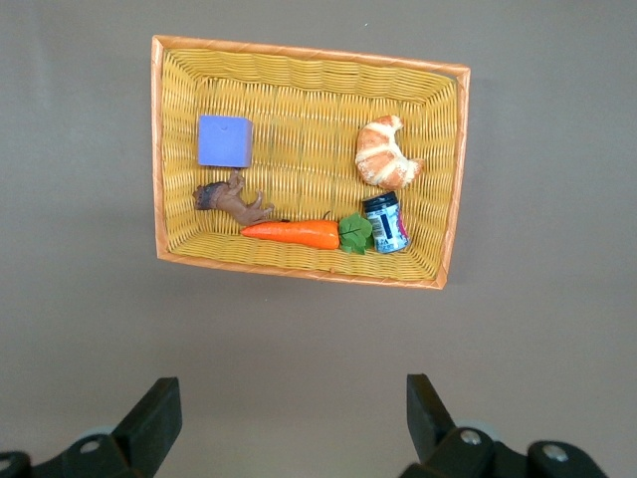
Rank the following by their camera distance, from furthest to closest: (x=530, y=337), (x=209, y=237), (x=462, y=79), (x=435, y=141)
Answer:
(x=530, y=337) → (x=209, y=237) → (x=435, y=141) → (x=462, y=79)

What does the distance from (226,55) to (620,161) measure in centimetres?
55.9

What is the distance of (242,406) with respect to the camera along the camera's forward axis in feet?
2.033

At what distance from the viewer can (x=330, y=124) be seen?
54.1 cm

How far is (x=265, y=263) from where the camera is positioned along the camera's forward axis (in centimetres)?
52.6

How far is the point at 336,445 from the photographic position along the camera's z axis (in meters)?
0.629

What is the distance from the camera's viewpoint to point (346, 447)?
0.630m

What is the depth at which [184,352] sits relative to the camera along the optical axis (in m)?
0.606

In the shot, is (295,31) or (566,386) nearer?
(295,31)

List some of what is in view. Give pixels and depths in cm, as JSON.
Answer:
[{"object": "yellow basket", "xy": [437, 179], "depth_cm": 52.2}]

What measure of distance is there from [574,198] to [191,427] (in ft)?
2.265

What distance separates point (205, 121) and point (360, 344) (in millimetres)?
390

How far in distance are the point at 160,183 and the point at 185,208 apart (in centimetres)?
5.5

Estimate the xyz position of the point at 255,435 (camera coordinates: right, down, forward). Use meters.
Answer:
(-0.107, 0.320, 0.629)

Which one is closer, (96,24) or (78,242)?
(96,24)

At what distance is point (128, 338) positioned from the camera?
1.981ft

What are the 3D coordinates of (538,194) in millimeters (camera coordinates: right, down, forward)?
(315, -66, 553)

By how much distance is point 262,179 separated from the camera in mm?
557
